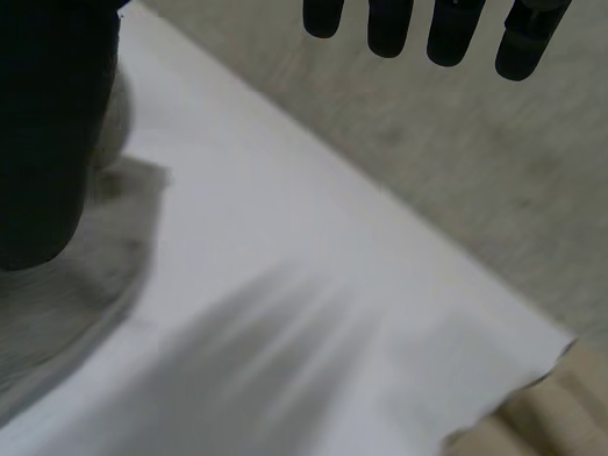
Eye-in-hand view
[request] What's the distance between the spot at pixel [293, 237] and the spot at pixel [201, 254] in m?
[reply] about 0.110 m
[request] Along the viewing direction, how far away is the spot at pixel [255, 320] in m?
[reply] about 0.300 m
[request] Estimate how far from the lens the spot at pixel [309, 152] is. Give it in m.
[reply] about 0.635 m
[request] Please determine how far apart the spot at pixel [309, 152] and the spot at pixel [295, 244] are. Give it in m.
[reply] about 0.259 m
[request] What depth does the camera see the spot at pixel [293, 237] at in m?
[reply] about 0.413 m
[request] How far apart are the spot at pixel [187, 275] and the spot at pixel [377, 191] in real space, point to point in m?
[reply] about 0.411 m
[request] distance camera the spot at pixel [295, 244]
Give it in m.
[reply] about 0.405 m
